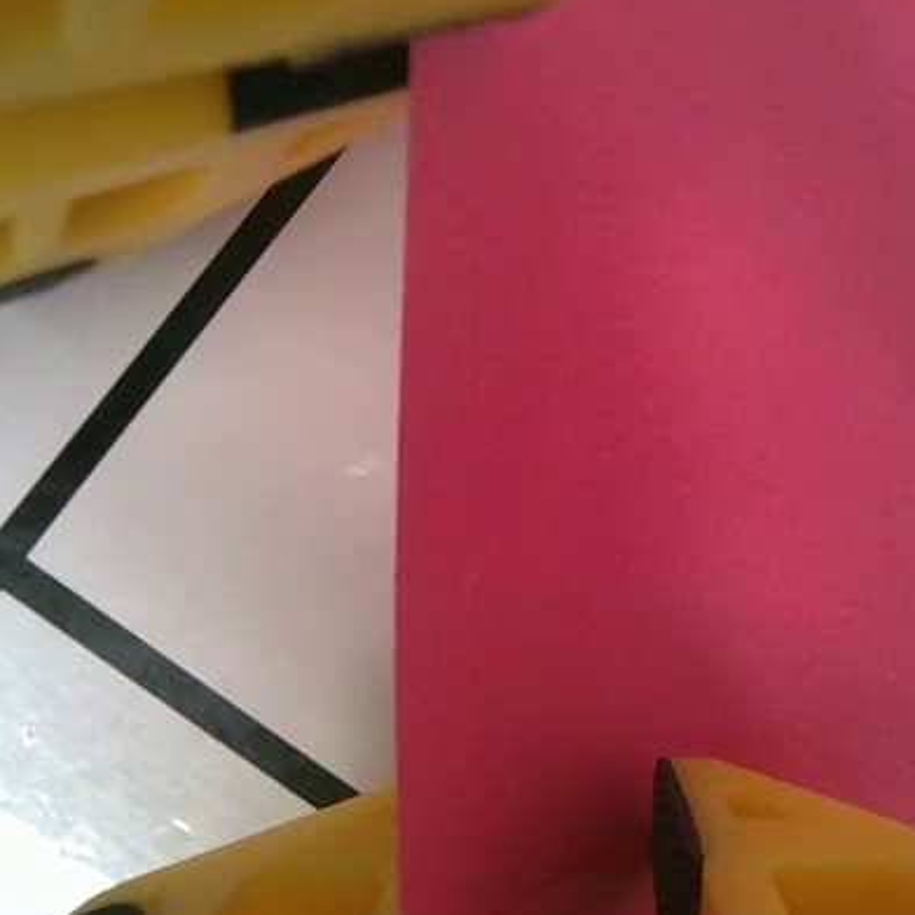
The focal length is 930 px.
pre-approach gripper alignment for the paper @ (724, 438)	right: 2 centimetres, up: 3 centimetres
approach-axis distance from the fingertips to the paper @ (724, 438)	2 centimetres
